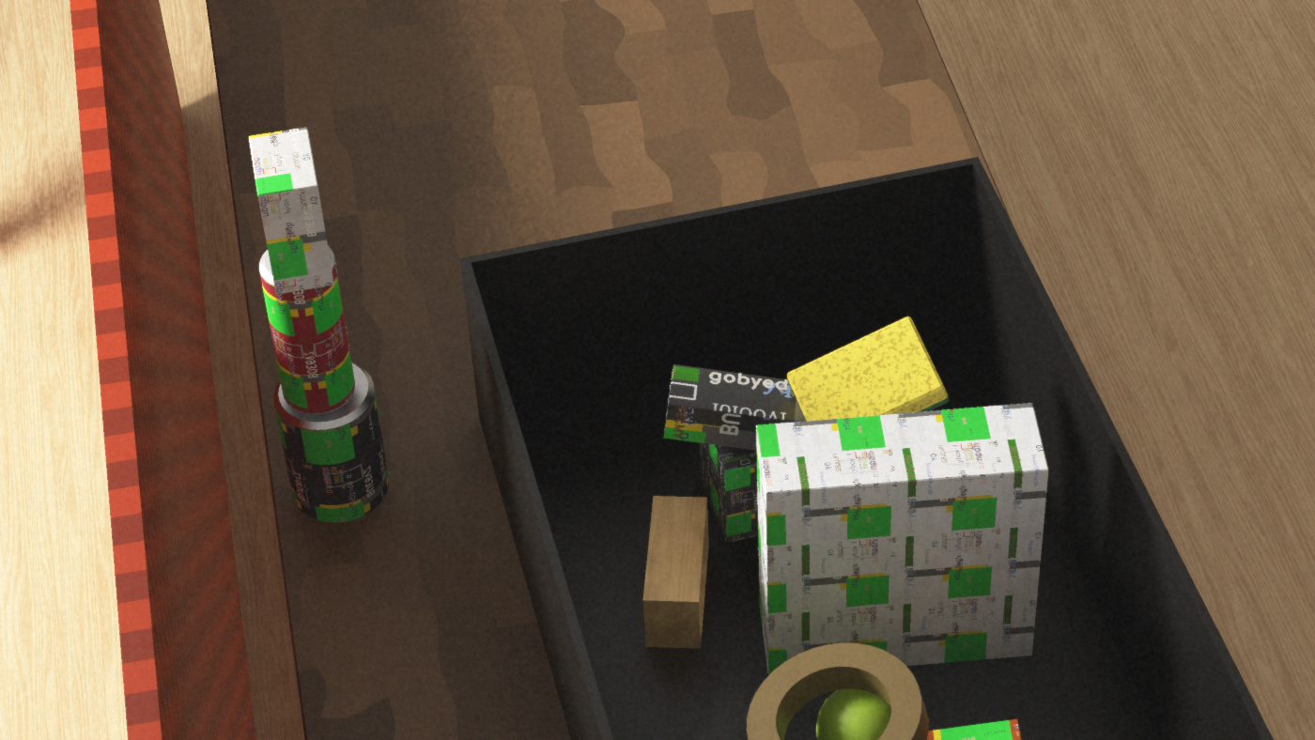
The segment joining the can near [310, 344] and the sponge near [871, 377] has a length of 0.40 meters.
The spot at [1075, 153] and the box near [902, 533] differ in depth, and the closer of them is the box near [902, 533].
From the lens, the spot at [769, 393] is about 2.03 meters away.
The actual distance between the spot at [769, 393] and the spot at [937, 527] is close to 0.19 meters.
